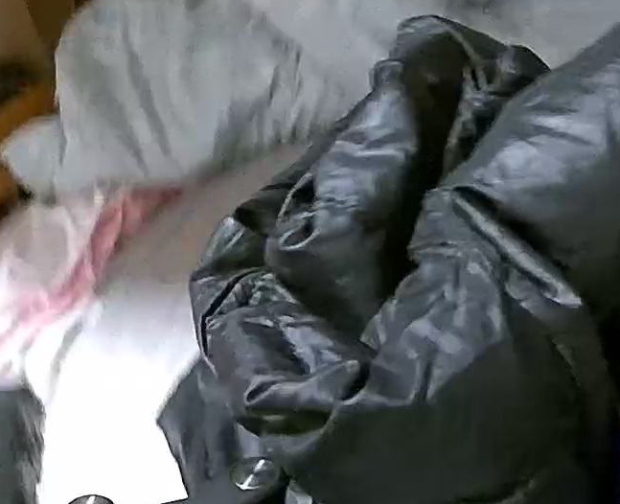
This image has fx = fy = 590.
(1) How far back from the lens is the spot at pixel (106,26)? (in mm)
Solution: 885 mm
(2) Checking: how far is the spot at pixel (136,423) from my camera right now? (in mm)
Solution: 438 mm
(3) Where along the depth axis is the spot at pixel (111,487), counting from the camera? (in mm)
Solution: 387 mm
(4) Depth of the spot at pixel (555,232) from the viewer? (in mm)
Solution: 89 mm
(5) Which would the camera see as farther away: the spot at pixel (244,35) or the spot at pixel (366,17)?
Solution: the spot at pixel (244,35)
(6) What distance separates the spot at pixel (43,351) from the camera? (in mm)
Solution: 605 mm
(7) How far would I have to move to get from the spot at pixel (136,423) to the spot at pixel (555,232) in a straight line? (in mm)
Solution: 417 mm
